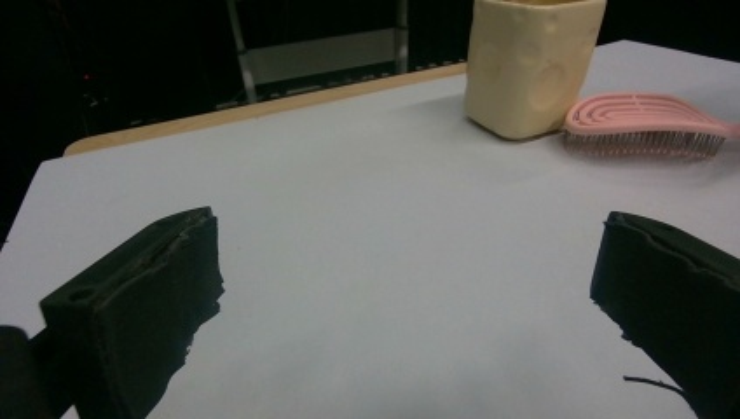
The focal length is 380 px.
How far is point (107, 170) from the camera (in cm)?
32.9
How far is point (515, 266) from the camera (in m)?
0.220
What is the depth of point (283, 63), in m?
1.678
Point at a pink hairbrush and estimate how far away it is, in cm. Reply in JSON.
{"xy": [620, 124], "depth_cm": 29.0}
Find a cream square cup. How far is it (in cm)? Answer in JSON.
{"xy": [533, 35], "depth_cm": 28.4}
